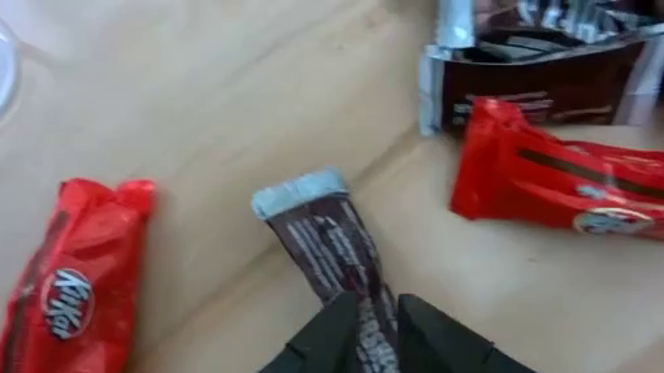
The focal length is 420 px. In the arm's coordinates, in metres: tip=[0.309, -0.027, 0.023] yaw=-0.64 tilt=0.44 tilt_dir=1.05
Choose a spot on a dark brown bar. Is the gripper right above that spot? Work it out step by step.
Dark brown bar: pixel (334, 254)
Where the gripper would land: (375, 305)
Offset right in the picture ≈ -0.012 m
Offset up in the picture ≈ 0.016 m
Picture right, in the arm's axes = (cos(yaw), sin(yaw)) = (cos(-0.64), sin(-0.64)) = (0.802, -0.597)
Picture up, in the arm's axes = (-sin(yaw), cos(yaw)) = (0.597, 0.802)
Move = offset right × picture right + offset up × picture up = -0.012 × (0.802, -0.597) + 0.016 × (0.597, 0.802) = (0.000, 0.020) m
New position = tip + move = (0.309, -0.027) + (0.000, 0.020) = (0.309, -0.007) m
Distance to move = √(0.000² + 0.020²) = 0.02000 m
Lined up (within 0.02 m)? 0.02000 ≥ 0.02, so no
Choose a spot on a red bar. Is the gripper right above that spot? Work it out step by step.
Red bar: pixel (60, 312)
Where the gripper would land: (375, 305)
Offset right in the picture ≈ -0.097 m
Offset up in the picture ≈ -0.002 m
Picture right, in the arm's axes = (cos(yaw), sin(yaw)) = (cos(-0.64), sin(-0.64)) = (0.802, -0.597)
Picture up, in the arm's axes = (-sin(yaw), cos(yaw)) = (0.597, 0.802)
Move = offset right × picture right + offset up × picture up = -0.097 × (0.802, -0.597) + (-0.002) × (0.597, 0.802) = (-0.079, 0.056) m
New position = tip + move = (0.309, -0.027) + (-0.079, 0.056) = (0.230, 0.029) m
Distance to move = √((-0.079)² + 0.056²) = 0.097 m
Lined up (within 0.02 m)? 0.097 ≥ 0.02, so no
